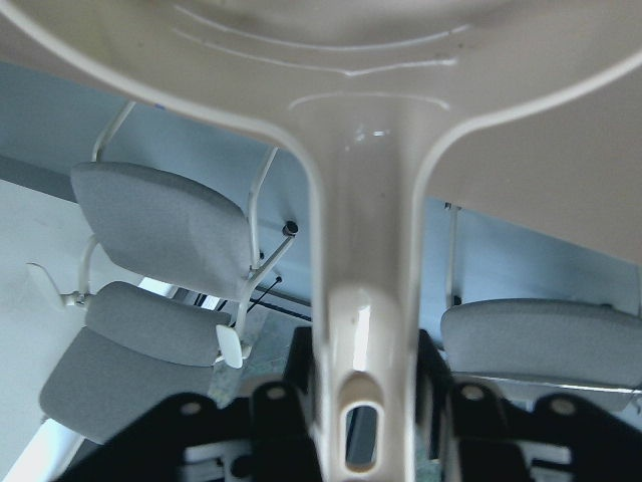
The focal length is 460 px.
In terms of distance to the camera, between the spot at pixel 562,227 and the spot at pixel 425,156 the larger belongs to the spot at pixel 562,227.
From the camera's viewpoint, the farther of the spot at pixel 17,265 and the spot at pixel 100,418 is the spot at pixel 17,265.
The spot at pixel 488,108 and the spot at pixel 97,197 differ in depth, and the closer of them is the spot at pixel 488,108.
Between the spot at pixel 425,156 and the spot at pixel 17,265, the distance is 175 cm.
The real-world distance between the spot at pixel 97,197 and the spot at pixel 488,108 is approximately 119 cm.
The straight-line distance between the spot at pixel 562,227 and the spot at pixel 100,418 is 133 cm.
